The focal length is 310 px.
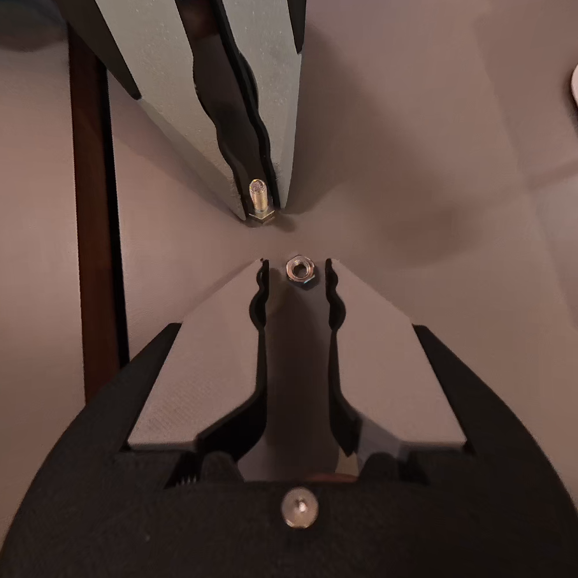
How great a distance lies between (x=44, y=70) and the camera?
7.32 inches

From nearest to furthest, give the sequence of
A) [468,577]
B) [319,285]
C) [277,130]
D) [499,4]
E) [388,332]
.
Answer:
[468,577] → [388,332] → [277,130] → [319,285] → [499,4]

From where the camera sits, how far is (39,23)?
0.19 metres

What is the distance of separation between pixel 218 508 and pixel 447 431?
47 millimetres

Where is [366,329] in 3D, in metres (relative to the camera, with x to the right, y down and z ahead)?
(0.023, 0.012, 0.091)

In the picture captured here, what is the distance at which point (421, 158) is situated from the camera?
176mm

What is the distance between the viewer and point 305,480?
0.14m

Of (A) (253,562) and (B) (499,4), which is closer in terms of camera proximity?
(A) (253,562)

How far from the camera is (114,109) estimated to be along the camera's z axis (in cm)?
18.0

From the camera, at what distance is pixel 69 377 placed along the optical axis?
5.77 inches

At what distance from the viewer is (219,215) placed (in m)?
0.17

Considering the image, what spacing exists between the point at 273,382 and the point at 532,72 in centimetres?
24.1

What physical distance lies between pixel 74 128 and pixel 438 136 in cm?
20.4

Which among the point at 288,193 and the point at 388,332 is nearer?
the point at 388,332

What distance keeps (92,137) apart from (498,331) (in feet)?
0.78

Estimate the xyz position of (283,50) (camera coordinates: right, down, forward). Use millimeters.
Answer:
(-2, -94, 126)

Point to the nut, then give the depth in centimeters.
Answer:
[299, 271], 15.9 centimeters

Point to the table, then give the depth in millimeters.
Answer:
[430, 161], 175 millimeters

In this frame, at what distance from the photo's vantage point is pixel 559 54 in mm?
193
